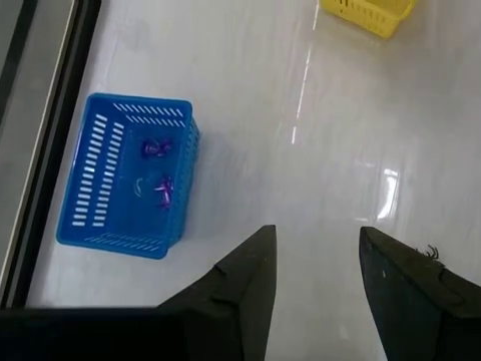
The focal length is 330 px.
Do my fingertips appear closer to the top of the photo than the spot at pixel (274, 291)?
Yes

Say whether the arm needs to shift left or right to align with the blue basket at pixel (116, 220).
Left

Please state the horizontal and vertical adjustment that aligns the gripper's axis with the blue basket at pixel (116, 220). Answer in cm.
20.3 centimeters left; 10.5 centimeters down

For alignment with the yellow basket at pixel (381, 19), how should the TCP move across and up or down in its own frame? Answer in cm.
8.0 centimeters right; 9.9 centimeters up

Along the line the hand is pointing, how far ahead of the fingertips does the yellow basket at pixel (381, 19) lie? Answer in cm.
26.1 centimeters

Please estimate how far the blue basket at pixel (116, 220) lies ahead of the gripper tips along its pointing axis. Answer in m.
0.226 meters

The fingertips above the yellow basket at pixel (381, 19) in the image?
No

